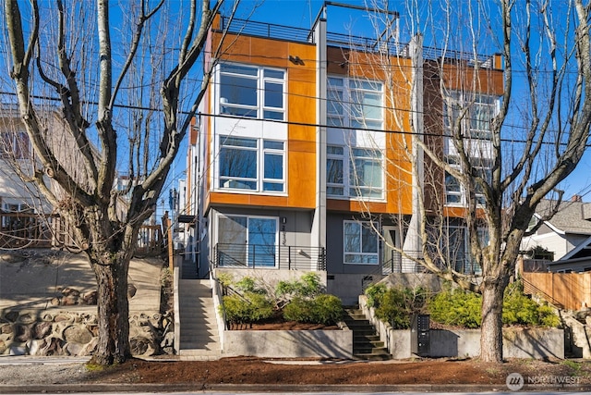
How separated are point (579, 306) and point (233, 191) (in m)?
14.0

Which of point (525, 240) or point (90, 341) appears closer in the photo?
point (90, 341)

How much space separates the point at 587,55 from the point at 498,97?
39.3ft

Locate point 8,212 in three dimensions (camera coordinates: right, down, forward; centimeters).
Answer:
(-1121, 58, 2469)

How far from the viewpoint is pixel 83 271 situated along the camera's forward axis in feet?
73.3

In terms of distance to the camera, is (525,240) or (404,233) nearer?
(404,233)

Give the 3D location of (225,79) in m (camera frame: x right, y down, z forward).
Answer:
(-2.68, -4.54, 24.27)

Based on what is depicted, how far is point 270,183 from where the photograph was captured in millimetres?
24406

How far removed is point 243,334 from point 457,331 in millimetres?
6608

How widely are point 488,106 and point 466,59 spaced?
1885 millimetres

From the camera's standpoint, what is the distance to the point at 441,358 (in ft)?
60.4

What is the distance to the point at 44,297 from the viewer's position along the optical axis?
20500 mm

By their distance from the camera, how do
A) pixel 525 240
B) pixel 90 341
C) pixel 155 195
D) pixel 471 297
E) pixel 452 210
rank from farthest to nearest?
pixel 525 240
pixel 452 210
pixel 471 297
pixel 90 341
pixel 155 195

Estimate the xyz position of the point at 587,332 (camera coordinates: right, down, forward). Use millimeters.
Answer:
(9576, 4417, 20688)

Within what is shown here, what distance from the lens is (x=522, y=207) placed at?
46.8 feet

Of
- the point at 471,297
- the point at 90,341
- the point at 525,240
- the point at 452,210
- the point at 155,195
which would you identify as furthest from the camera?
the point at 525,240

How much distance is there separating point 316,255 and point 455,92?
27.6 feet

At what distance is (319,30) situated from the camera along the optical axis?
83.7ft

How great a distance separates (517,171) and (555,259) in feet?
80.0

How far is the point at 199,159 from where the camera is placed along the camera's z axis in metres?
29.2

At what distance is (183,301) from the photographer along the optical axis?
2062 centimetres

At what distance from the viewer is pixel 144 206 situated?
12.1 metres
